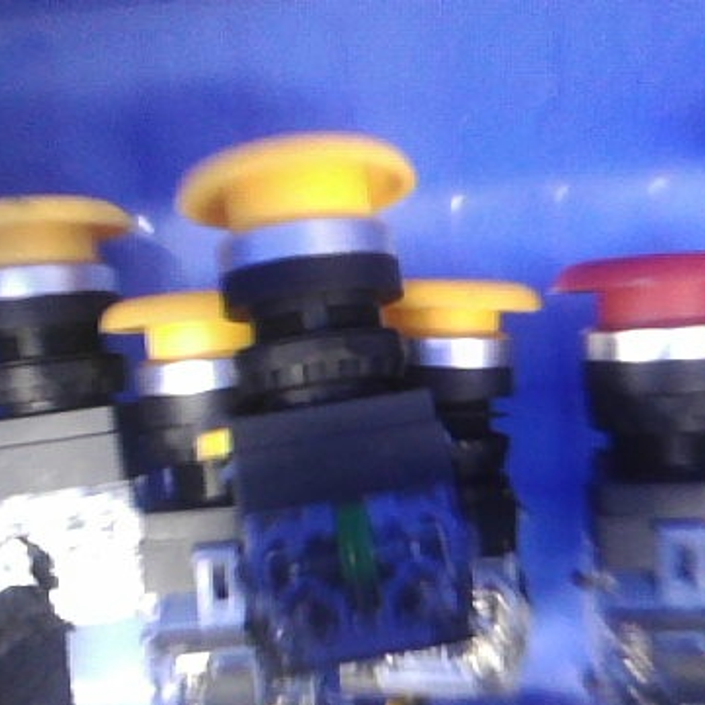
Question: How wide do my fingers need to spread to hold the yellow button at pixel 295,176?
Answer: 1.2 cm

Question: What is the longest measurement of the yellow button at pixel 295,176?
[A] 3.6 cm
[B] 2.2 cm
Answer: [A] 3.6 cm

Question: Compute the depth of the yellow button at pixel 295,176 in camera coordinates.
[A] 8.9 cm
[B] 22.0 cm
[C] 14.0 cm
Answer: [C] 14.0 cm

